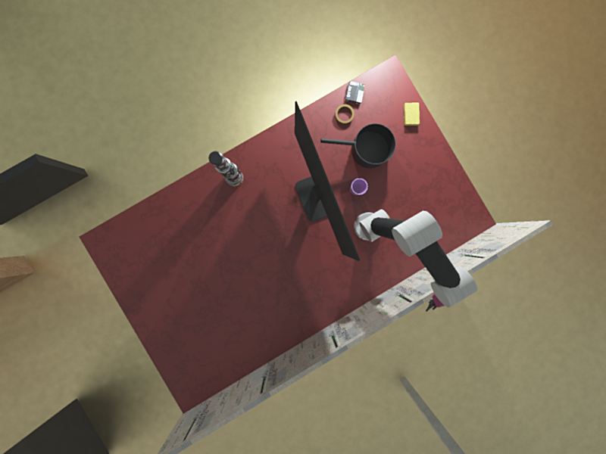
**Give me the range from the camera to the can @ <218, 160>.**
Estimated at 123 cm.

**What distance is the spot at <308, 217> from the camera at?**
About 166 cm from the camera.

**Check which of the monitor @ <320, 190> and the spot at <357, 231> is farther from the camera.**
The spot at <357, 231>, it's more distant.

**Which one is farther, camera-wise: the spot at <188, 129> or the sponge @ <411, 114>?**
It would be the spot at <188, 129>.

